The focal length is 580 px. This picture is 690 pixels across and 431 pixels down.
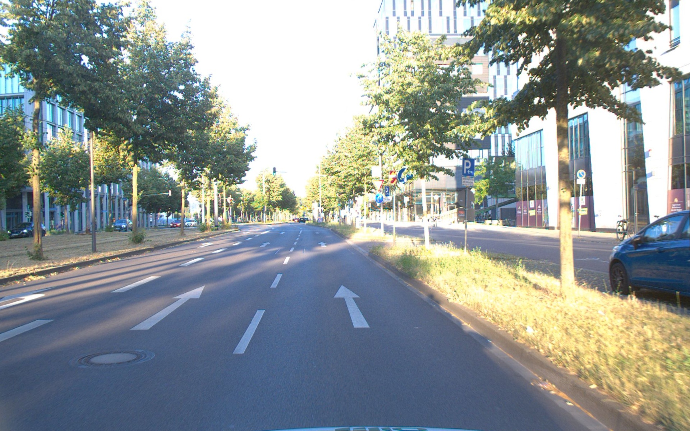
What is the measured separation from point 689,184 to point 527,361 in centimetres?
2391

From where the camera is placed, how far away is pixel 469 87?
18.4m

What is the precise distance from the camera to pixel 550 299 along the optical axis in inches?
333

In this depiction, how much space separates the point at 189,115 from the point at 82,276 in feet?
44.1

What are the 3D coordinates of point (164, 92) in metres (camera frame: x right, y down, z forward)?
(-8.13, -4.98, 25.28)

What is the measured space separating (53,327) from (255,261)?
1137 cm

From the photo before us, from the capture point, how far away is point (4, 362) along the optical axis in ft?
20.0

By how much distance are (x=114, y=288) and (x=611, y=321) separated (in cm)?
982

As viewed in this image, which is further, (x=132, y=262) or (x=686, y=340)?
(x=132, y=262)

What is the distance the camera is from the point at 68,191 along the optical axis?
158ft

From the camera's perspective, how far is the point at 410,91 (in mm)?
18329

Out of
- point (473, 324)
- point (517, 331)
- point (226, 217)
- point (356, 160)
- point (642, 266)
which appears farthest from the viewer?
point (226, 217)

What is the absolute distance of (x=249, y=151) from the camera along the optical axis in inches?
1978

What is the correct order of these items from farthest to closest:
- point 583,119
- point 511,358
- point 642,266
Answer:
point 583,119, point 642,266, point 511,358

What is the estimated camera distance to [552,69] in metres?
9.50

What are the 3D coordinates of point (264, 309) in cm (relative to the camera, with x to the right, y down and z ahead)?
(-143, 154, 964)

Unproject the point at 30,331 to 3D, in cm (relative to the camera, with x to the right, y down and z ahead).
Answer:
(-429, 153, 778)

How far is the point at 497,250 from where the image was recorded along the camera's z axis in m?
23.4

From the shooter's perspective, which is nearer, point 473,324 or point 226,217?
point 473,324

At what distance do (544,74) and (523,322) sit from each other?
4.36 meters

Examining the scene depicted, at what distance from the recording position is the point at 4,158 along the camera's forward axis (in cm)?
3674

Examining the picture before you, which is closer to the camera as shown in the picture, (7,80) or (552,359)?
(552,359)

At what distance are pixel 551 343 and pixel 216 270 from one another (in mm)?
11568
